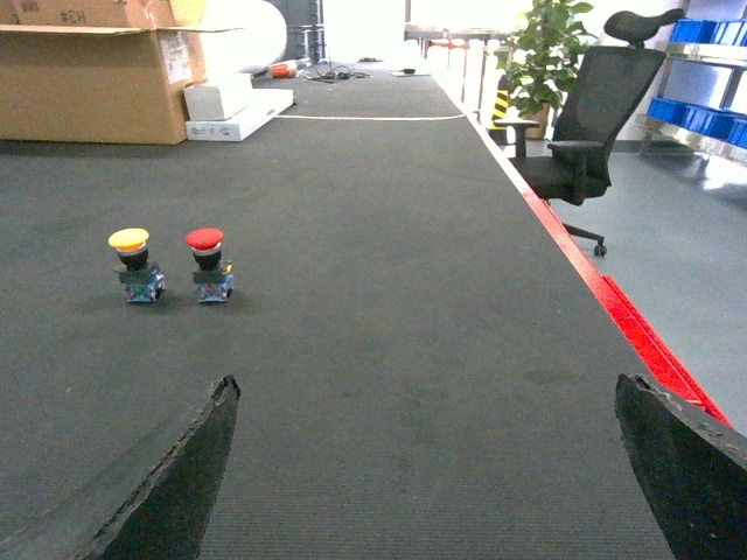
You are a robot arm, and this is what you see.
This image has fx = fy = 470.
Input: If the white box @ (x=216, y=99) must end up exactly halfway across the photo, which way does it travel, left or right?
Output: Right
Input: Moving sideways, through which edge could the red strip leave the frame after the shorter trip: right or left?
Output: Right
Input: If this photo were placed immediately to the right of another photo, would the white box @ (x=216, y=99) be closer to the join than to this photo's outer edge?
Output: Yes
Input: Would tapping the red strip from the right move it closer to the middle of the image?
Output: Yes
